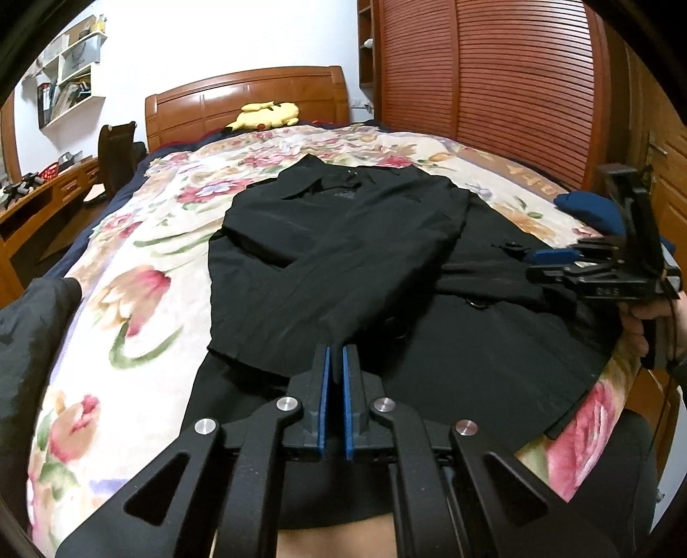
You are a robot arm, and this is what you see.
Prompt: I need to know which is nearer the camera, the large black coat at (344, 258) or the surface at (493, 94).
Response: The large black coat at (344, 258).

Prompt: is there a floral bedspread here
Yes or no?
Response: Yes.

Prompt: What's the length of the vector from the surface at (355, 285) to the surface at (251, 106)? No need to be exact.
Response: Around 63 inches.

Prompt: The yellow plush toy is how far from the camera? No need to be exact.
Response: Around 49 inches.

